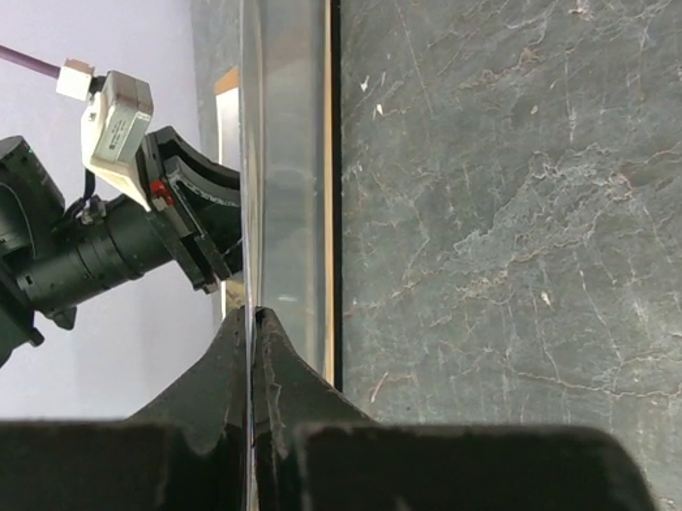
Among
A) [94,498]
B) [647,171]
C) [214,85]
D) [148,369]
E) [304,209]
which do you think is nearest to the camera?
[94,498]

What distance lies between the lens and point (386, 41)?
33.0 centimetres

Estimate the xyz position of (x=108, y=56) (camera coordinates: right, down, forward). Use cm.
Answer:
(-35.5, -30.5, 82.0)

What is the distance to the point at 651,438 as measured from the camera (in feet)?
0.66

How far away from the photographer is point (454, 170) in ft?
0.93

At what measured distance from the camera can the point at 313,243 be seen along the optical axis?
41.3cm

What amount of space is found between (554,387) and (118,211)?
10.77 inches

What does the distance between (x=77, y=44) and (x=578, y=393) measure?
0.84m

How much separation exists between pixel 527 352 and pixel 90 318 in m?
0.73

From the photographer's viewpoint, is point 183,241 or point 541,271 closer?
point 541,271

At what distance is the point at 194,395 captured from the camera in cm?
8.4

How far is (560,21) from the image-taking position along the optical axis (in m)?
0.22

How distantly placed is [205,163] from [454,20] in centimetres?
19.8

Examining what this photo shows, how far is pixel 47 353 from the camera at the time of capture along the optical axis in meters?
0.79

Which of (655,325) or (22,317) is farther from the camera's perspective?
(22,317)

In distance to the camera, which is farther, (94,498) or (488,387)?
(488,387)

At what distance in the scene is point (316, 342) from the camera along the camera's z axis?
41.9 cm

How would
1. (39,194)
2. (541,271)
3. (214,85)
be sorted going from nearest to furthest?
(541,271) < (39,194) < (214,85)

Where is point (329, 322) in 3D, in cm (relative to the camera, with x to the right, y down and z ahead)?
(-1.0, 4.9, 41.7)

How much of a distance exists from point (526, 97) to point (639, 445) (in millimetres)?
134

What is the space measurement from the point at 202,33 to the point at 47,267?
0.50 metres

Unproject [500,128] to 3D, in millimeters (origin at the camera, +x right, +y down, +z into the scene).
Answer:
(67, -55, 254)

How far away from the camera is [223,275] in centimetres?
38.3
